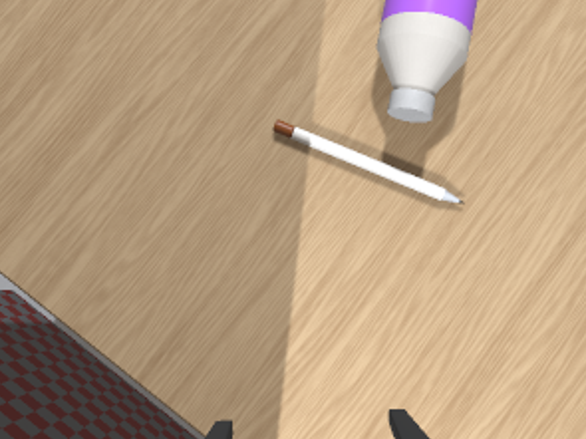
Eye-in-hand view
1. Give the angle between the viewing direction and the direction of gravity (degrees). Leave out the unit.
5
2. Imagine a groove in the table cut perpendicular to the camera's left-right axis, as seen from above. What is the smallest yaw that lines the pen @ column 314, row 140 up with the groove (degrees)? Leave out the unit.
64
